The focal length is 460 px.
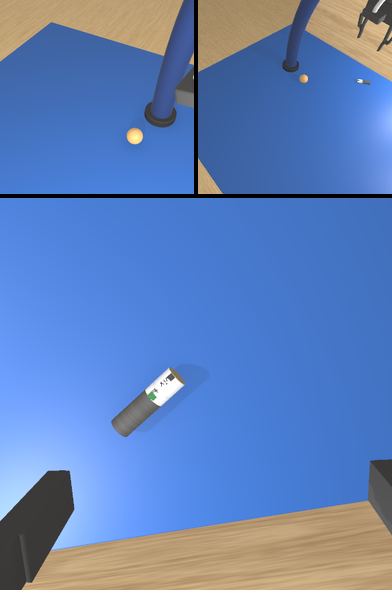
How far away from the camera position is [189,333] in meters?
0.361

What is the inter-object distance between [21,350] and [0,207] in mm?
106

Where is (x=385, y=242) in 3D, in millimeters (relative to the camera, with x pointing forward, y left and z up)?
(339, -142, 114)

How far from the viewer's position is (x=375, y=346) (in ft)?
1.186

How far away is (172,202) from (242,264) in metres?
0.068

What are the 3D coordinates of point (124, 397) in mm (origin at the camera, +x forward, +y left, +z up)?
(376, 58, -3)

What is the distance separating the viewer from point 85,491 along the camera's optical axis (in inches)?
15.78

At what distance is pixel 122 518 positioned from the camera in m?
0.408

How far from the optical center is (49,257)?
34.7 centimetres

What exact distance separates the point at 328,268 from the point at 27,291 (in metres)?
0.230

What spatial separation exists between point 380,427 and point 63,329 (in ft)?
0.888

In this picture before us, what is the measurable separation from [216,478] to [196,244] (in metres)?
0.192

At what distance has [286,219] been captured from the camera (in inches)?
13.24

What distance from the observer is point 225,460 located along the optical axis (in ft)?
1.282

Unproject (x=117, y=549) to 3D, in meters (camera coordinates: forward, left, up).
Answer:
(0.694, 0.118, -0.234)

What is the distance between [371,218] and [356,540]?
0.435m

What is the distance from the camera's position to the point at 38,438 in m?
0.388

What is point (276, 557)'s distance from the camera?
0.607 meters
